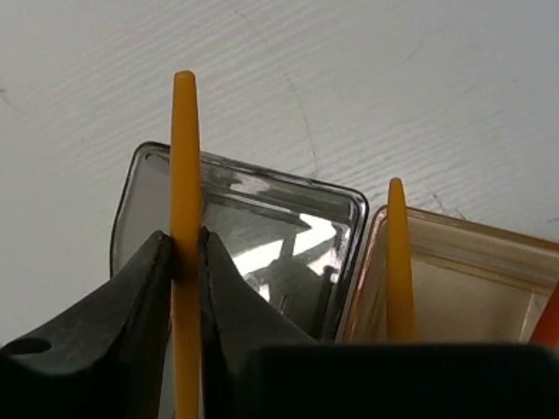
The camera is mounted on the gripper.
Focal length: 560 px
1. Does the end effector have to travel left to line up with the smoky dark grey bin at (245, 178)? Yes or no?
no
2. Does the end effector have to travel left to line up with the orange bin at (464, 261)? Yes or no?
no
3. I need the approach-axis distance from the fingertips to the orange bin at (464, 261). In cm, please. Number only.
3.4
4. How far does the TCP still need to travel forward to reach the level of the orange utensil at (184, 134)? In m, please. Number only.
0.026
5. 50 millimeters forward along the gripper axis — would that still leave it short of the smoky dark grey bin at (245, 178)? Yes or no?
no
